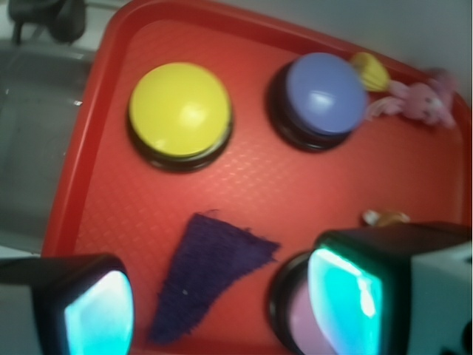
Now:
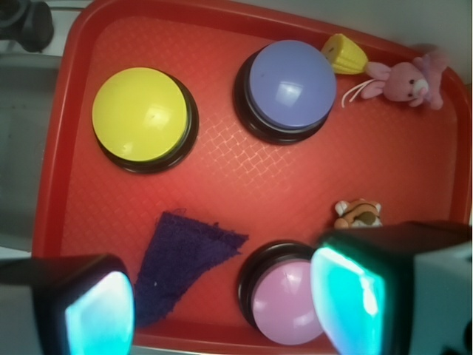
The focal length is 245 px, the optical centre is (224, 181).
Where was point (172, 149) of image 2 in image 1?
[209, 146]
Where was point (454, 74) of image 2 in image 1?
[460, 98]
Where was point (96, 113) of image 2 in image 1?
[135, 103]
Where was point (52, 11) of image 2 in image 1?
[87, 7]
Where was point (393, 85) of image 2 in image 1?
[411, 103]
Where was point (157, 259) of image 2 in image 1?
[185, 264]
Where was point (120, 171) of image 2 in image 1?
[149, 169]
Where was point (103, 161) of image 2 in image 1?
[131, 157]
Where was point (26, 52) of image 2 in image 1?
[54, 42]
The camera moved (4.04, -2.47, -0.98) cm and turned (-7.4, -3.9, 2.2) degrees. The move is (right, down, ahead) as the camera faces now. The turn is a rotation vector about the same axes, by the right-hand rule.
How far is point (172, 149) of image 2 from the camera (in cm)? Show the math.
In image 1: (209, 146)
Lens distortion: small
Corrected for the turn = (209, 146) rotated by (7.4, 3.9, -2.2) degrees = (224, 113)
Shift in x = 224 − 172 = 52 px
Pixels from centre = 224 − 224 = 0 px
Depth = (focal length × move right − pixels from centre × move ahead) / shift = (245 × 4.04 − 0 × (-0.98)) / 52 = (989.8 − 0) / 52 = 989.8 / 52 = 19.0 cm
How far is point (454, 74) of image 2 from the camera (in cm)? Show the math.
In image 1: (460, 98)
Lens distortion: too large to triangulate
Depth by eye ≈ 22.1 cm
